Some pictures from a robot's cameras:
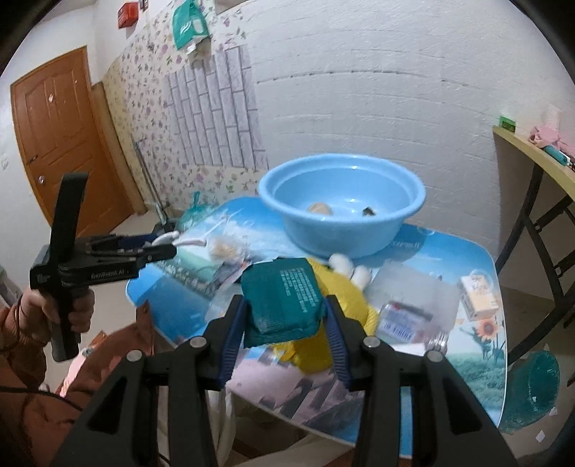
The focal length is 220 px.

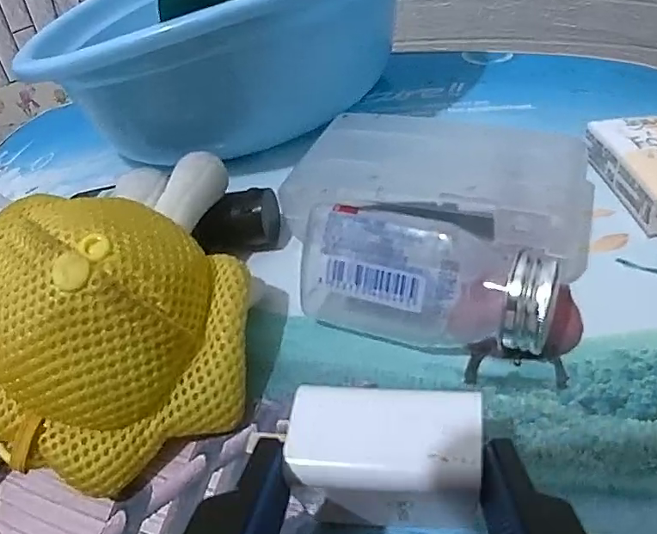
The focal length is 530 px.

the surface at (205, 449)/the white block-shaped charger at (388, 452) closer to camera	white block-shaped charger at (388, 452)
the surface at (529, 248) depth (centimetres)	16.4
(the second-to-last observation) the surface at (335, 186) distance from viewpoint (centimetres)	42.6
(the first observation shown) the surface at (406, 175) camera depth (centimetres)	31.8
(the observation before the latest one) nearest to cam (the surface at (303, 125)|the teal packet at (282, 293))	teal packet at (282, 293)
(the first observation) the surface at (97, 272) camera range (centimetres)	13.8
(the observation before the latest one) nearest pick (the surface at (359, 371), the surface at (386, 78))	surface at (359, 371)
